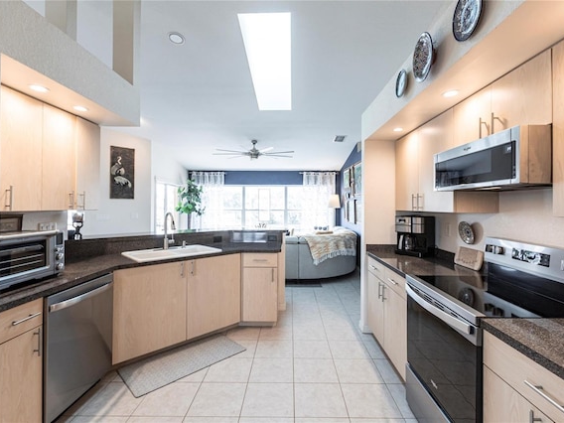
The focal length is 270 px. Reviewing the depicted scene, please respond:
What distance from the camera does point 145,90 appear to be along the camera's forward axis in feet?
12.4

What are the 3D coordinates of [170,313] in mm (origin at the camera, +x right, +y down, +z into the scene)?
(-957, 877, 2341)

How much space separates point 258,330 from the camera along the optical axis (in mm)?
2851

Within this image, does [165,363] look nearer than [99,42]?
Yes

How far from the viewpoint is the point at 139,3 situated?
2.33 metres

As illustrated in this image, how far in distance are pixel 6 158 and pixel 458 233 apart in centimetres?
321

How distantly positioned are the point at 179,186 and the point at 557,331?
7242mm

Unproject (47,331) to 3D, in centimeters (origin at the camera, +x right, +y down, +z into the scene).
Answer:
(-126, 64, 148)

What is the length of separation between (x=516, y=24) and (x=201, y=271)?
2.60m

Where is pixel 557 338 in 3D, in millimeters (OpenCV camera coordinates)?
(936, 430, 887)

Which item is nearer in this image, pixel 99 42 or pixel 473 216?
pixel 473 216

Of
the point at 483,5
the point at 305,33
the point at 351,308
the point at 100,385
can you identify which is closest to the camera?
the point at 483,5

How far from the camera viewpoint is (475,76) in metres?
1.44

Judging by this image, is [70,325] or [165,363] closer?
[70,325]

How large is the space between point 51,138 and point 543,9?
273 centimetres

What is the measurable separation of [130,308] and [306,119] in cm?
372

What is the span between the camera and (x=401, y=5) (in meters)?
2.17

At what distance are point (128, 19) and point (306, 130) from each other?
10.6 feet

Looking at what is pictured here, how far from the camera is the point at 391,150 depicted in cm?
276

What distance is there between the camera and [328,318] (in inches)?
123

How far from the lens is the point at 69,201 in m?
2.08

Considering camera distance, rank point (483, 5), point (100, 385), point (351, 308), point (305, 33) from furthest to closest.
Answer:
point (351, 308)
point (305, 33)
point (100, 385)
point (483, 5)

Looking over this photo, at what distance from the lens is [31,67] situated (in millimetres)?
1402
